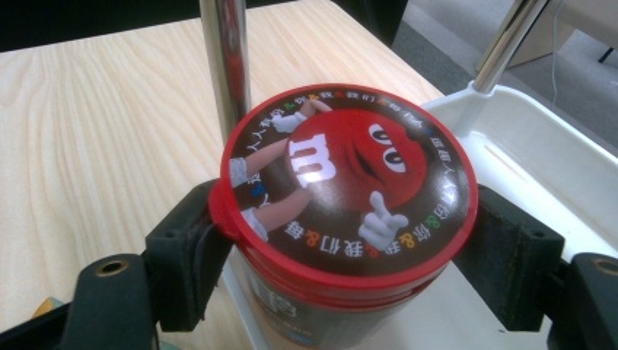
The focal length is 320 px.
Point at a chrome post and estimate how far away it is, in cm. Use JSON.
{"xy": [225, 66], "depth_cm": 9.5}
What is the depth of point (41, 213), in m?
0.21
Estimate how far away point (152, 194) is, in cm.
22.0
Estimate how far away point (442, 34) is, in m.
1.50
